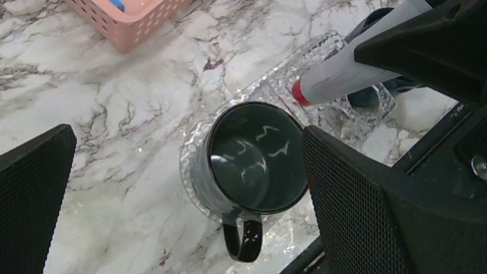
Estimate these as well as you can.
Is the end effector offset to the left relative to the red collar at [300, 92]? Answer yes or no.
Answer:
yes
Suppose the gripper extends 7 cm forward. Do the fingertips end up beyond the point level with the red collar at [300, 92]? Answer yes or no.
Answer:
no
